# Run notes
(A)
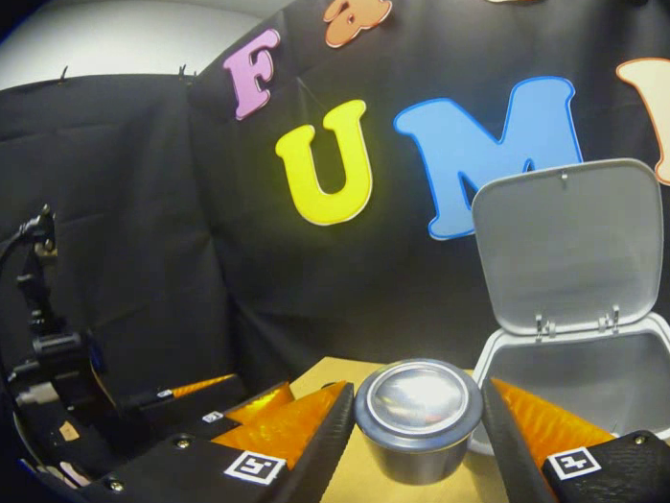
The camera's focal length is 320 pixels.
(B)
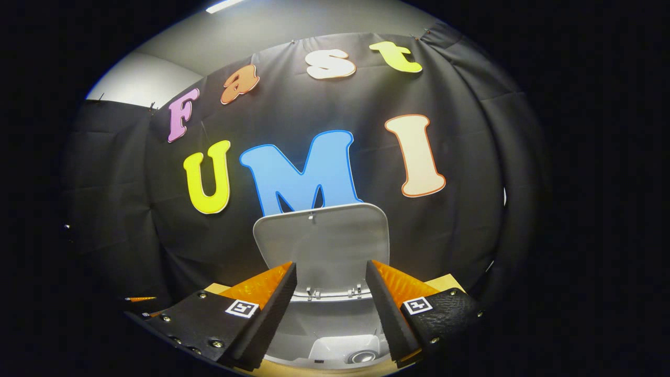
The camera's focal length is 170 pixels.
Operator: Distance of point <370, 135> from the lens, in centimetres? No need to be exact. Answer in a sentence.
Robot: The distance between the lens and point <370, 135> is 46 cm.
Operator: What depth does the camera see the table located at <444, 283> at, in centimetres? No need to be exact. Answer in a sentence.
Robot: The z-distance from the camera to the table located at <444, 283> is 44 cm.
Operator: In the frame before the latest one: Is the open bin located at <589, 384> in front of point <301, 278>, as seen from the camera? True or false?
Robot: True
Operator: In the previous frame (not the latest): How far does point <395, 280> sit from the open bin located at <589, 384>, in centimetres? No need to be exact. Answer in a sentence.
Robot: The open bin located at <589, 384> and point <395, 280> are 43 cm apart.
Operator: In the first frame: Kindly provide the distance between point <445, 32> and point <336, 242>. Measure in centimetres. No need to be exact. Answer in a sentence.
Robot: Taking depth into account, point <445, 32> and point <336, 242> are 56 cm apart.
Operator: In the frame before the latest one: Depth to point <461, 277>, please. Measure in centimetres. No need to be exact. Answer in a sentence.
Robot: Along the camera's viewing axis, point <461, 277> is 53 cm out.
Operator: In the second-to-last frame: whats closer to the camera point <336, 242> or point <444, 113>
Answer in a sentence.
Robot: Comparing how far point <336, 242> and point <444, 113> are from the camera, the nearer is point <444, 113>.
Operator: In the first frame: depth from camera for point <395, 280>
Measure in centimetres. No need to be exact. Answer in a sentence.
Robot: The camera sees point <395, 280> at a depth of 62 cm.
